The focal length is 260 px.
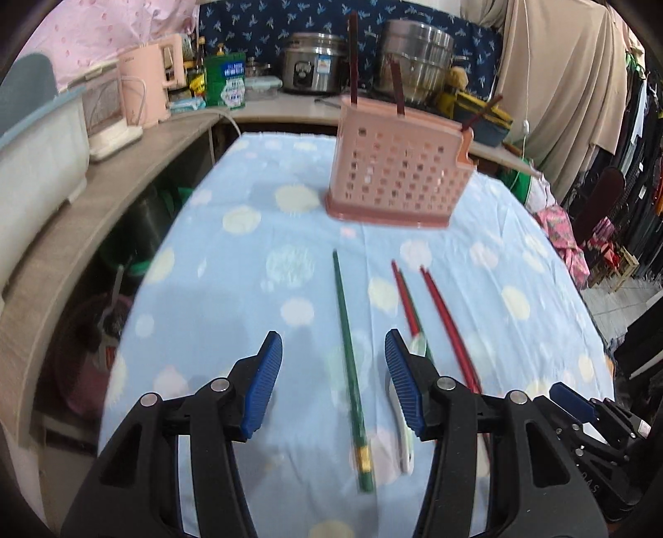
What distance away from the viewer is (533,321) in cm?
25.3

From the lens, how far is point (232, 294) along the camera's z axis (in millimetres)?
231

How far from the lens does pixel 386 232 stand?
31.7cm

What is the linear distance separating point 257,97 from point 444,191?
2.382 feet

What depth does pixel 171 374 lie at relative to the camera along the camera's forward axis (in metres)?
0.169

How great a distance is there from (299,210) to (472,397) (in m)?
0.293

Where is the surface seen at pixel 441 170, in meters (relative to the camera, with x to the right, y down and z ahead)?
(0.133, -0.120, 0.274)

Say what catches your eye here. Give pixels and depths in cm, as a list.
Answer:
- green chopstick (348, 352): 20.9 cm
- pink caddy (398, 170): 27.3 cm

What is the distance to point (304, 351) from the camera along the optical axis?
204 mm

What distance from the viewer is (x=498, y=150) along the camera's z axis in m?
0.731

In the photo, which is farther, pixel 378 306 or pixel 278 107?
pixel 278 107

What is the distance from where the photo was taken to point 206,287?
0.231 m

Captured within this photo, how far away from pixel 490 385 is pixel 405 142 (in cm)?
26.9

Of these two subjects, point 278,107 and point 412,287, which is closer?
point 412,287

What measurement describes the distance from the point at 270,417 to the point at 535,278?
40.1 centimetres

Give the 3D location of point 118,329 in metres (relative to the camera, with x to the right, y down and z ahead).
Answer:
(-0.481, 0.136, 0.411)

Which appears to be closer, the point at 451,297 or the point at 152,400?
the point at 152,400

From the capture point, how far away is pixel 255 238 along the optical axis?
0.914ft
